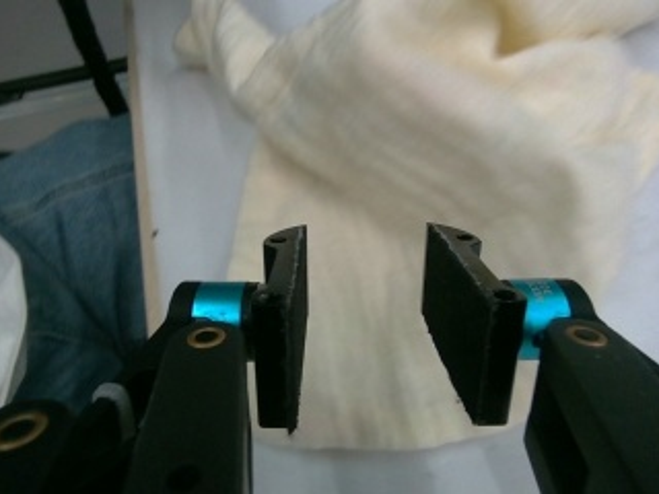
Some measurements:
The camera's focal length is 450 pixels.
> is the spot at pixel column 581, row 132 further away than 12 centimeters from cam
yes
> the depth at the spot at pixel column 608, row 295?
Measured from the camera, the spot at pixel column 608, row 295 is 16.0 centimeters away.
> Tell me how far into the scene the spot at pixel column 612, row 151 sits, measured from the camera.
The depth of the spot at pixel column 612, row 151 is 19.4 centimeters.
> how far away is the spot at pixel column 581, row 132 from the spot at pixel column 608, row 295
The spot at pixel column 581, row 132 lies at a distance from the spot at pixel column 608, row 295 of about 7.8 centimeters.
